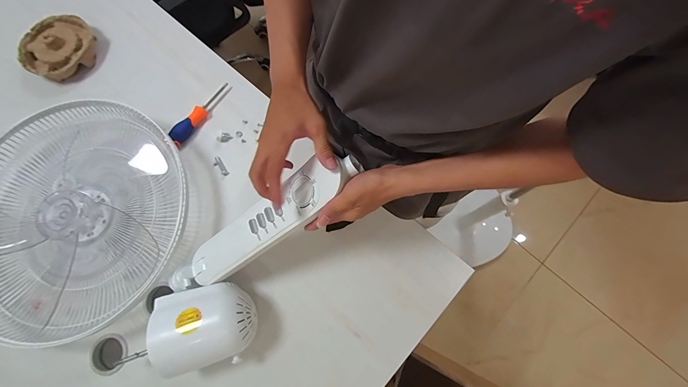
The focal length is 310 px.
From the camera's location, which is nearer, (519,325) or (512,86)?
(512,86)

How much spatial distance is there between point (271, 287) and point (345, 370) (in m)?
0.196

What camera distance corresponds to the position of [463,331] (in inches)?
47.90

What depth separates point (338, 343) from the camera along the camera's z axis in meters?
0.565

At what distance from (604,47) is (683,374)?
1.726m

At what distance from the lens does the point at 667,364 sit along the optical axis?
1246mm

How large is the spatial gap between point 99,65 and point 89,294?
51.3cm

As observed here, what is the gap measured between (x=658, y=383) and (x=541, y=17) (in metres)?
1.723

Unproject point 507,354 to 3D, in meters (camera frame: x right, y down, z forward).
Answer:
(0.626, 0.618, 1.200)

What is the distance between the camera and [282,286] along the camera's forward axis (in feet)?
1.894

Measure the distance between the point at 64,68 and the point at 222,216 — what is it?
0.488m

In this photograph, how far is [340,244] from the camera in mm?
588

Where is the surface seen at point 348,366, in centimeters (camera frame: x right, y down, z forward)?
(0.7, 30.5, 55.3)

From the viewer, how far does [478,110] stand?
291 millimetres

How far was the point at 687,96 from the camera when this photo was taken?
0.205 meters

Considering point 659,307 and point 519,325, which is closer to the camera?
point 519,325

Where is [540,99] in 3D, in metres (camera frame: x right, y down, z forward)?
(0.153, -0.074, 0.245)

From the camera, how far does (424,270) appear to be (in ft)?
1.938

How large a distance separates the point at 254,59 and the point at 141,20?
0.456 metres

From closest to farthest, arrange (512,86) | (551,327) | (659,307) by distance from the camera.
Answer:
(512,86)
(551,327)
(659,307)

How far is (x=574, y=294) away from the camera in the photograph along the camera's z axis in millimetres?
1262

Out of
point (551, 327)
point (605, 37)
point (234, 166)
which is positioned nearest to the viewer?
point (605, 37)

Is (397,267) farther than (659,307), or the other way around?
(659,307)
